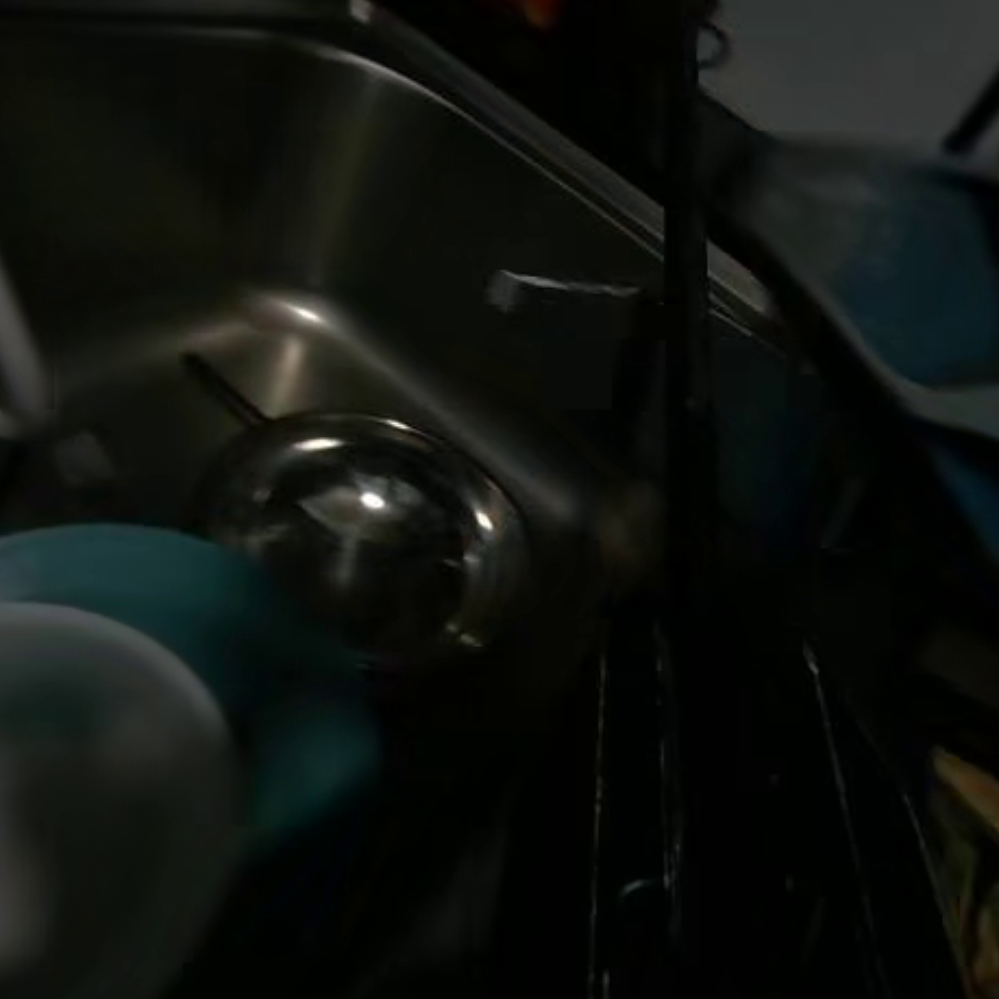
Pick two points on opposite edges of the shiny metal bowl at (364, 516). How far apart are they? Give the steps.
Actual span ≈ 16.1 cm
Edge pixels: (255, 431), (504, 625)
Span in pixels = sqrt((504 - 255)^2 + (625 - 431)^2) = 316 px
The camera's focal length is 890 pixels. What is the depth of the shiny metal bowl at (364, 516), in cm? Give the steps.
Distance = focal length * actual span / span in pixels = 890 * 16.1 / 316 = 45.3 cm
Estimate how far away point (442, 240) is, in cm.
54.2
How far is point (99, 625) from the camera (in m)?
0.31
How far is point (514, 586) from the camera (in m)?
0.48
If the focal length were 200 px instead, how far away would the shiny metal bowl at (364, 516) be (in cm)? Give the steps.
Distance = focal length * actual span / span in pixels = 200 * 16.1 / 316 = 10.2 cm
